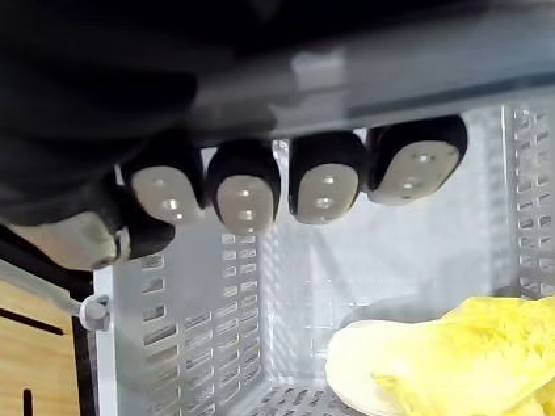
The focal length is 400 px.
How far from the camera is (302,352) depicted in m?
0.354

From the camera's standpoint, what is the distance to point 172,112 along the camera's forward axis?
0.061 metres

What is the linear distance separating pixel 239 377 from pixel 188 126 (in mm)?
290

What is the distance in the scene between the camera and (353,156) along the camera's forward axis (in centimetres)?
7.9

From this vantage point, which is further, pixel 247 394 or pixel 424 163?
pixel 247 394

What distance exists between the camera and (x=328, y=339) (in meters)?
0.345

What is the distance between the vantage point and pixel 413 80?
0.064 m

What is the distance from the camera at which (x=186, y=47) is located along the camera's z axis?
0.055 metres

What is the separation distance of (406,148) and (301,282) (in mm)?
287

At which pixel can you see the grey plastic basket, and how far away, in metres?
[200, 353], 0.271 metres

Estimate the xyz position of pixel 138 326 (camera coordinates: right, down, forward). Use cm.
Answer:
(-8.0, 6.8, 21.8)

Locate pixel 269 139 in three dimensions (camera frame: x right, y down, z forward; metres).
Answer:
(-0.002, -0.013, 0.080)

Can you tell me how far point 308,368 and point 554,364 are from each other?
0.198 meters

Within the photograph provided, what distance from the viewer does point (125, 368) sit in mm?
206

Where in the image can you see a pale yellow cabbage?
(470, 396)

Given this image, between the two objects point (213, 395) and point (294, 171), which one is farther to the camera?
point (213, 395)

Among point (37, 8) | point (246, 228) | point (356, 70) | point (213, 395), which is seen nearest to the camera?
point (37, 8)

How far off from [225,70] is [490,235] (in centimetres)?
29.5

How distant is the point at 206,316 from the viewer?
28.0 centimetres
